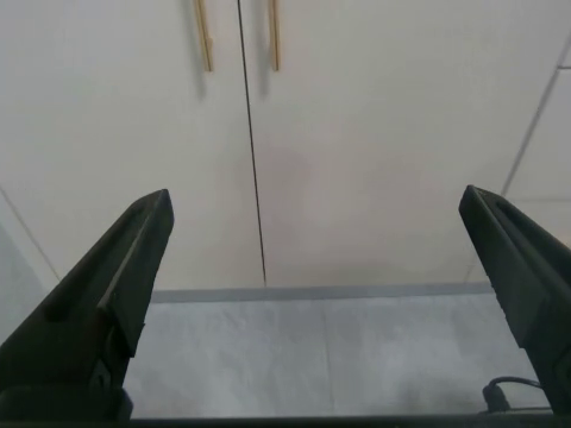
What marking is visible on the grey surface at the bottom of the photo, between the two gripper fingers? A thin, faint seam line runs across the grey surface.
Is the spot at pixel (x=501, y=109) in front of the grey tiled floor at (x=303, y=345), as seen from the camera? True or false? True
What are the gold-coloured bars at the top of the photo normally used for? Opening and closing doors
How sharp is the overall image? Slightly soft and blurry
